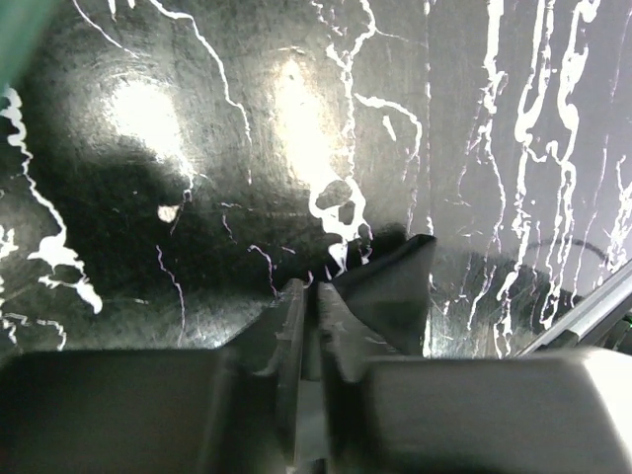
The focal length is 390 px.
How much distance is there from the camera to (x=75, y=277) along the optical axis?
0.355ft

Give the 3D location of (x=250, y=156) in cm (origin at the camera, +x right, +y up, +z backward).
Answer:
(-2.2, 2.7, -12.6)

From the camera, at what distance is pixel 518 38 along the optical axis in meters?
0.18

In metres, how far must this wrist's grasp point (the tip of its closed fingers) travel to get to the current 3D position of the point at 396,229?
0.05

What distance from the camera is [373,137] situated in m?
0.15

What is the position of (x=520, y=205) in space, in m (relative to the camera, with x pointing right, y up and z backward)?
(0.121, 0.021, -0.228)

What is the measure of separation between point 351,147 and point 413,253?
63 mm

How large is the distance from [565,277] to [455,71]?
8.54 inches

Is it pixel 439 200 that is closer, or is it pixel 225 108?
pixel 225 108

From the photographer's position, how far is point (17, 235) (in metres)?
0.10

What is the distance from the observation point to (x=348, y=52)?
0.13 m

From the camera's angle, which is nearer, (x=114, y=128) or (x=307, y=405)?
(x=114, y=128)

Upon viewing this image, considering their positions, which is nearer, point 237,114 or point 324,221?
point 237,114

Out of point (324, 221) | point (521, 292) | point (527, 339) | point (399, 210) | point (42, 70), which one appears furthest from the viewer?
point (527, 339)

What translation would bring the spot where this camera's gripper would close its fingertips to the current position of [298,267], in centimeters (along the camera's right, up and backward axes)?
(-0.5, 0.9, -0.2)

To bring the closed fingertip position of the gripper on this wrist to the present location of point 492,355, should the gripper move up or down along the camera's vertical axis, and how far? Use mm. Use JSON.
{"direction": "down", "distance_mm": 63}

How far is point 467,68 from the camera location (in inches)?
6.61

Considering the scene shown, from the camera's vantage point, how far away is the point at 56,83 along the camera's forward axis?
9.2 centimetres

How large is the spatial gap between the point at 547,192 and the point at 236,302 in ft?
0.69

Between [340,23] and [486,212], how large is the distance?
131 mm

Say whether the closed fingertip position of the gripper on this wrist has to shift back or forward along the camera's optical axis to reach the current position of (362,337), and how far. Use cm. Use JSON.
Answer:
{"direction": "back", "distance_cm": 5.5}

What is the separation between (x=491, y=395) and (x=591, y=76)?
266 mm

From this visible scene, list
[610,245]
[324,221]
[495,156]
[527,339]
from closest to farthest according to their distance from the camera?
[324,221] < [495,156] < [527,339] < [610,245]

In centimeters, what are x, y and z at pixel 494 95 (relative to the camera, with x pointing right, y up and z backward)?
(8.5, 7.0, -18.3)

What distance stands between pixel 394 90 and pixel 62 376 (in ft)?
0.48

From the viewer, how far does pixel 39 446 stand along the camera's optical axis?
3.0 cm

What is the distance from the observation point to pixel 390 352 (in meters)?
0.09
